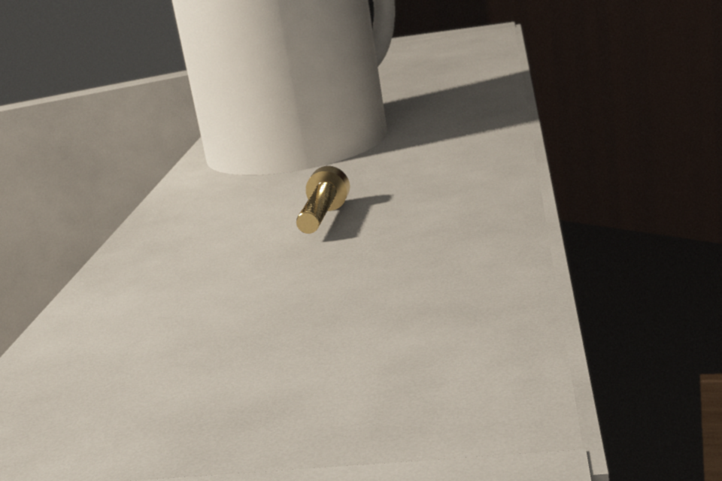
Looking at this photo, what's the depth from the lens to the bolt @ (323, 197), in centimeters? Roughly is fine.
36
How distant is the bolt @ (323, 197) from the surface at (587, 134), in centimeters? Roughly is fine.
393
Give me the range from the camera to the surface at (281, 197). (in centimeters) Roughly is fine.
40
